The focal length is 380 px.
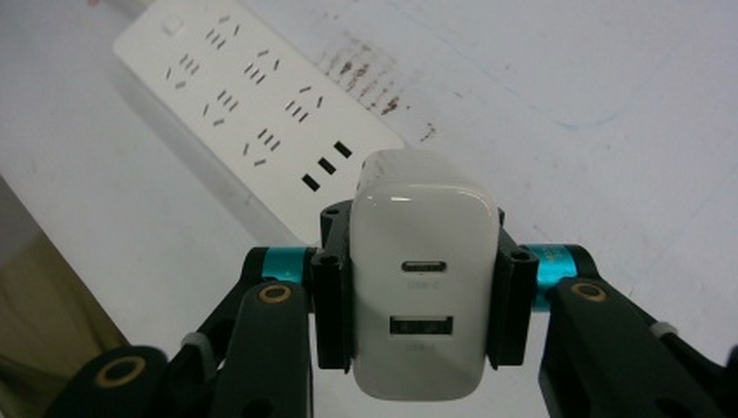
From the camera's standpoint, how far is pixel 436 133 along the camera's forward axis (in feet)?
0.838

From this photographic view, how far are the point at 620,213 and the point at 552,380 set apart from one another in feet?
0.658

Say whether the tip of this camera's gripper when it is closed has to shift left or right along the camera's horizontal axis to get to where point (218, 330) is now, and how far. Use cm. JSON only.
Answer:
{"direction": "left", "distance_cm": 3.7}

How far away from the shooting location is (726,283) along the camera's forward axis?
0.705ft

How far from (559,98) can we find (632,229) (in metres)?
0.095

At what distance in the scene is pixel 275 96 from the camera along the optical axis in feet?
0.801

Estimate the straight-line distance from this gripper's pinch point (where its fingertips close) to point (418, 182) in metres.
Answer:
0.038

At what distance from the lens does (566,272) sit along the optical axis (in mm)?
84

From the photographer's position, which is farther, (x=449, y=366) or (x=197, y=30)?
(x=197, y=30)

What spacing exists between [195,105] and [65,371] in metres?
0.212

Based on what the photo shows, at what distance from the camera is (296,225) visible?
224mm

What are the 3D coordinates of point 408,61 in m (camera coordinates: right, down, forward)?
(0.028, -0.105, 0.269)

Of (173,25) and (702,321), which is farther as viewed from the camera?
(173,25)

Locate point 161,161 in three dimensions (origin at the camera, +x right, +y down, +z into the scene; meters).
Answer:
(-0.153, -0.035, 0.277)

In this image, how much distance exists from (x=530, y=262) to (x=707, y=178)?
0.760ft

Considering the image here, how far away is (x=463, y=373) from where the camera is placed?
3.37 inches

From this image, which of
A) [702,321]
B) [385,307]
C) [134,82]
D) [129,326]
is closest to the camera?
[385,307]

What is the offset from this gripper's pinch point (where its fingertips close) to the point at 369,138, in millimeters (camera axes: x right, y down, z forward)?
(-8, -49, 117)

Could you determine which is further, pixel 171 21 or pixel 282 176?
pixel 171 21

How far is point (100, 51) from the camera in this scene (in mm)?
305

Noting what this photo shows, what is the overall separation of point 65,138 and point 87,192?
5.2cm

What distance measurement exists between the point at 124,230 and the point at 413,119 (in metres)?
0.220

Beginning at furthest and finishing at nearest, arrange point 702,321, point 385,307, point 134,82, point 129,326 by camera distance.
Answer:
point 134,82 > point 129,326 > point 702,321 > point 385,307

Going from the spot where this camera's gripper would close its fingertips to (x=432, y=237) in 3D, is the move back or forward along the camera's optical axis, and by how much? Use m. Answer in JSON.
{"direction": "back", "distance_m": 0.035}

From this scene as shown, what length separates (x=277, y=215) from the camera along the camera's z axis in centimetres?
22.7

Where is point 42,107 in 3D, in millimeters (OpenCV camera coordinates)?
(-261, -81, 301)

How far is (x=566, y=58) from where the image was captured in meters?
0.256
